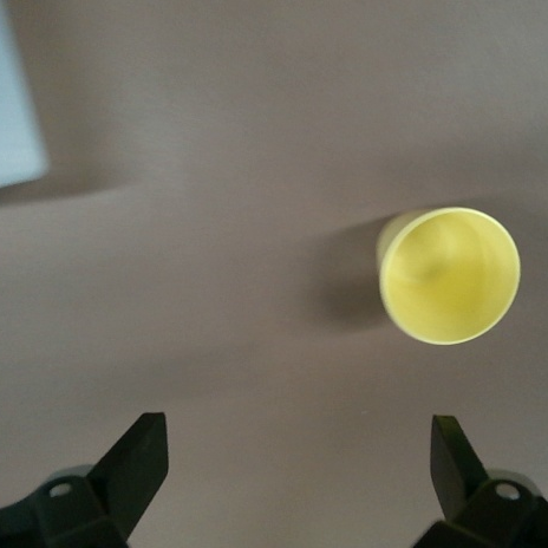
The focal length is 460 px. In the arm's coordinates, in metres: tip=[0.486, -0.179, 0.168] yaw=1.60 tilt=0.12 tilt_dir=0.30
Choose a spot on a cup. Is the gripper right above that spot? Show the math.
Cup: pixel (448, 261)
Spot straight below the gripper: (305, 305)
Error right in the picture ≈ 0.103 m
Error up in the picture ≈ 0.031 m
Picture right, in the arm's axes = (cos(yaw), sin(yaw)) = (cos(1.60), sin(1.60)) = (-0.029, 1.000)
Picture up, in the arm's axes = (-sin(yaw), cos(yaw)) = (-1.000, -0.029)
Move = error right * picture right + error up * picture up = 0.103 * (-0.029, 1.000) + 0.031 * (-1.000, -0.029) = (-0.034, 0.102) m
Target = tip + move = (0.486, -0.179) + (-0.034, 0.102) = (0.452, -0.077) m
Length of the move = sqrt((-0.034)^2 + 0.102^2) = 0.108 m
Lined up (within 0.02 m)? 0.108 >= 0.02, so no
